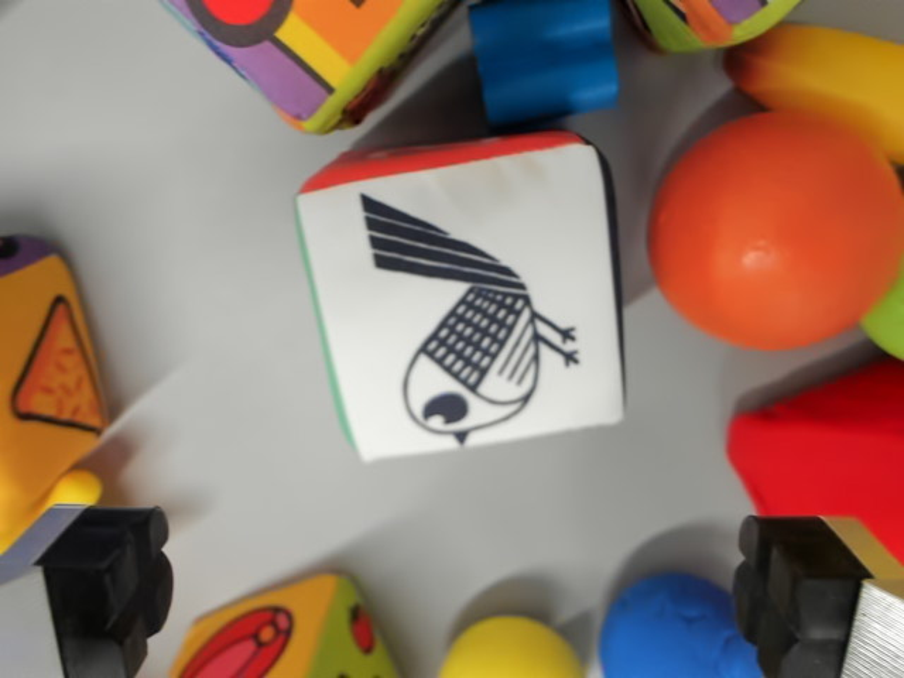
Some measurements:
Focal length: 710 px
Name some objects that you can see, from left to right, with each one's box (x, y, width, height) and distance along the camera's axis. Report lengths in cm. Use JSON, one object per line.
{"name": "colorful fabric cube", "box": [0, 236, 107, 316], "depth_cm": 24.0}
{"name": "colorful fabric cube", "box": [164, 0, 287, 133], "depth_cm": 16.8}
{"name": "colorful fabric cube", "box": [170, 575, 228, 103], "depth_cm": 26.9}
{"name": "white bird print cube", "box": [298, 133, 326, 327], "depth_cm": 18.6}
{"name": "blue block", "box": [470, 0, 149, 127], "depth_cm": 21.2}
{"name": "blue ball", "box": [599, 573, 164, 105], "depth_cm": 26.8}
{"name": "orange ball", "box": [650, 112, 254, 238], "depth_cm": 19.2}
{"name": "yellow toy banana", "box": [726, 24, 178, 140], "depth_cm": 21.4}
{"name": "red block", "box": [729, 359, 175, 200], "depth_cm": 23.9}

